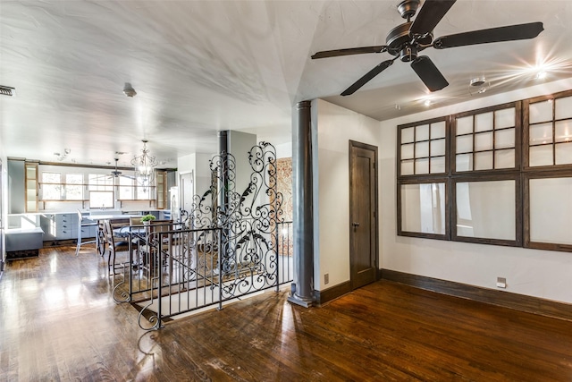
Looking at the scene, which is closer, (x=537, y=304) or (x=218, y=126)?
(x=537, y=304)

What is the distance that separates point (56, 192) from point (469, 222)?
11.2 meters

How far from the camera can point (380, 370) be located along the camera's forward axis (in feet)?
7.13

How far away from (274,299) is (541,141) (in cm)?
386

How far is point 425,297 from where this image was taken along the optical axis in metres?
3.77

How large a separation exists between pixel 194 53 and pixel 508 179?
393cm

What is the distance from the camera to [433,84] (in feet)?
7.13

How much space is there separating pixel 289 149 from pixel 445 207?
11.8ft

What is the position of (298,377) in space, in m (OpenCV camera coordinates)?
(0.10, 1.44, 2.10)

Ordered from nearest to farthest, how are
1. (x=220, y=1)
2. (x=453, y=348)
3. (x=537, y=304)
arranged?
1. (x=220, y=1)
2. (x=453, y=348)
3. (x=537, y=304)

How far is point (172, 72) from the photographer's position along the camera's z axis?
2721 millimetres

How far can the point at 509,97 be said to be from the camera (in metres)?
3.41

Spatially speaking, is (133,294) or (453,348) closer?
(453,348)

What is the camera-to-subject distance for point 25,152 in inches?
273

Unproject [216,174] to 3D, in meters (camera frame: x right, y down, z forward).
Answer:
(-1.19, -0.29, 4.63)

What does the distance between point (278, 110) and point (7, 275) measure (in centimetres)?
577

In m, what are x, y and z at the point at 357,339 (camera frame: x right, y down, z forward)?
(0.71, 1.46, 2.65)

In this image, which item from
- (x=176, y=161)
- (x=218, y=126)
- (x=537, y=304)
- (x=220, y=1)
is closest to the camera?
(x=220, y=1)

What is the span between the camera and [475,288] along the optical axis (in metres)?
3.64

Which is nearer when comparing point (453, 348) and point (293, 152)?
point (453, 348)

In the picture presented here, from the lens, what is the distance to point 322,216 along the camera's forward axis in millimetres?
3594

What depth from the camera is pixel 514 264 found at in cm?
337

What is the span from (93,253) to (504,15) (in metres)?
8.73
